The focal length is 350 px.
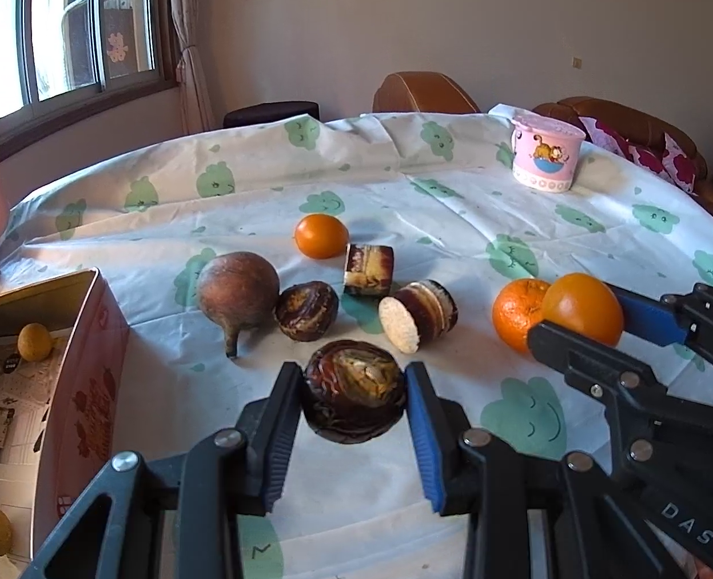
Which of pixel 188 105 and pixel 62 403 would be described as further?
pixel 188 105

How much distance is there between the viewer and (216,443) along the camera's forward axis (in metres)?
0.074

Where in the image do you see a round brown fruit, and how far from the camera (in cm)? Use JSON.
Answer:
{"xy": [238, 290], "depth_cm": 17.4}

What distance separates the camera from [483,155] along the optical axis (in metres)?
0.442

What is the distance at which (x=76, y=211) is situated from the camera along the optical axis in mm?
302

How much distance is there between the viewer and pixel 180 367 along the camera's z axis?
175 mm

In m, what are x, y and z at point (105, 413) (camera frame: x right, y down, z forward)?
(-0.128, 0.064, 0.137)

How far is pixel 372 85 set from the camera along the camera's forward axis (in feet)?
7.028

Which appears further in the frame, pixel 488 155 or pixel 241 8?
pixel 241 8

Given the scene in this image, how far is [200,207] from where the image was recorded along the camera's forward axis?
33.1 centimetres

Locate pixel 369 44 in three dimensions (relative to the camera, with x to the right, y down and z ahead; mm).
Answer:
(91, -1665, 1959)

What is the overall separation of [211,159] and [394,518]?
0.387 m

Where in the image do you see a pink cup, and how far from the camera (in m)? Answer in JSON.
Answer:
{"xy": [546, 159], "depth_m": 0.362}

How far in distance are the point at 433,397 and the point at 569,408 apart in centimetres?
10.8

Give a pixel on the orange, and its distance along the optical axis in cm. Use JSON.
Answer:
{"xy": [583, 307], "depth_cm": 11.2}

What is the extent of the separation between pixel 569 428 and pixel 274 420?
14.3 cm

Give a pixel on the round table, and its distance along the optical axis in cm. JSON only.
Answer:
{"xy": [477, 213], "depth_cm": 31.5}

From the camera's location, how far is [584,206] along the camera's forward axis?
0.353 meters

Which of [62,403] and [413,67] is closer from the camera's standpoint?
[62,403]

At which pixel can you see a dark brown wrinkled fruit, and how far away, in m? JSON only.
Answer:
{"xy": [354, 399], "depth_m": 0.103}

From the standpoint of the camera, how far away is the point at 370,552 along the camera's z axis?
104 mm

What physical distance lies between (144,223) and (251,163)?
13.7 cm
